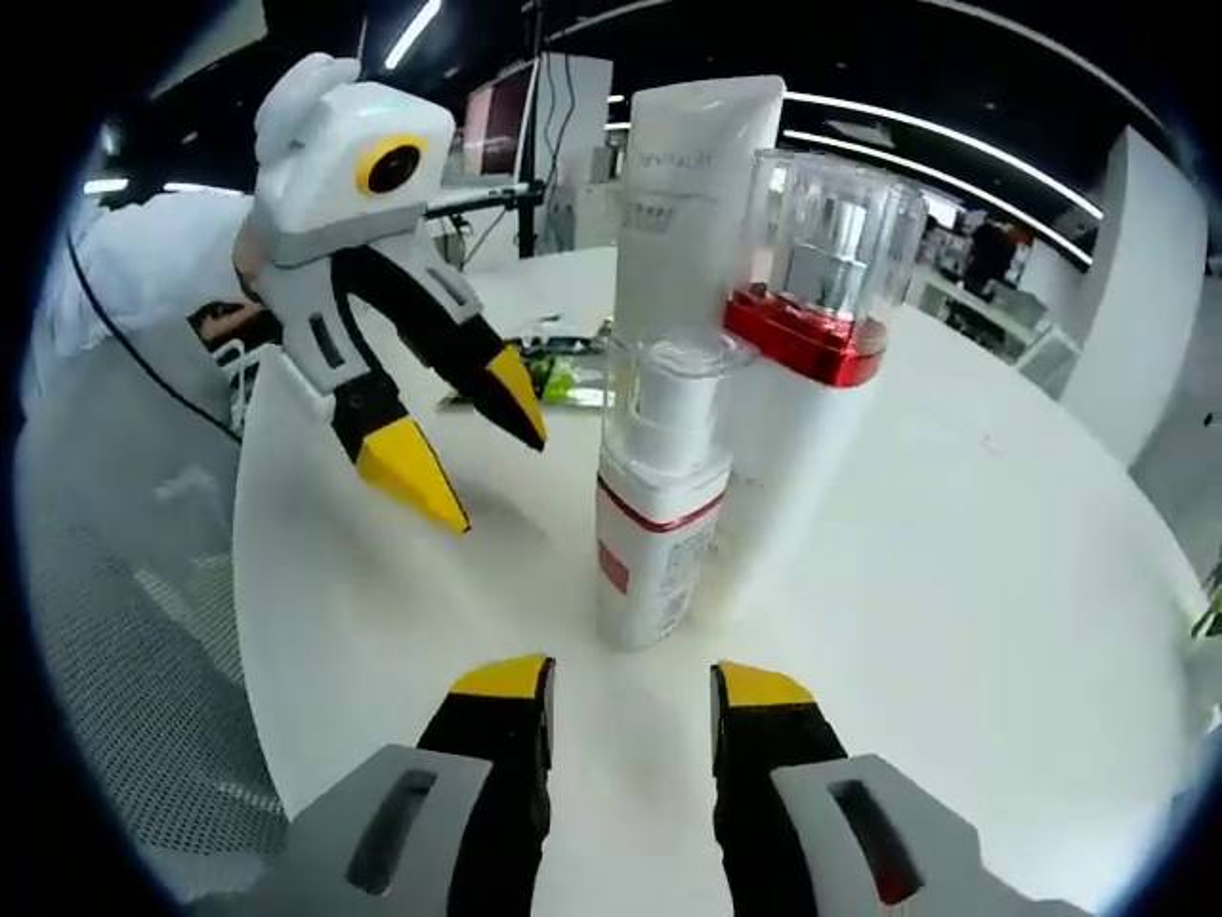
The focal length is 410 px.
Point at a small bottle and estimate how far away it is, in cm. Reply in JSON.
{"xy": [663, 459], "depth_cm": 8.8}
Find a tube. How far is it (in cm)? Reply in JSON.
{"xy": [697, 134], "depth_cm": 7.7}
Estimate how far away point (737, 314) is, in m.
0.09
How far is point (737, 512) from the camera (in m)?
0.11
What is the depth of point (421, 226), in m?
0.15
